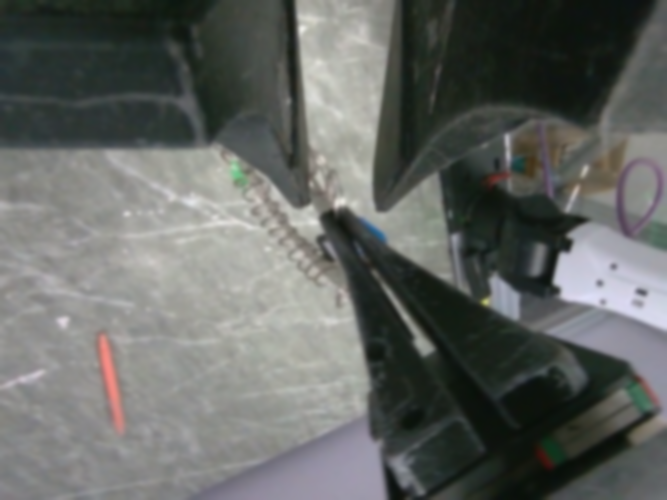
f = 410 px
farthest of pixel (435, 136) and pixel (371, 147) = pixel (371, 147)
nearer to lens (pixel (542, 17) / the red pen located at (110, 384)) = pixel (542, 17)
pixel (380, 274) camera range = 16.0 cm
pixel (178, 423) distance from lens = 51.4 cm
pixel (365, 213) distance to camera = 46.8 cm
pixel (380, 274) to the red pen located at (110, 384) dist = 42.1 cm
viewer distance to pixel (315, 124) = 41.0 cm
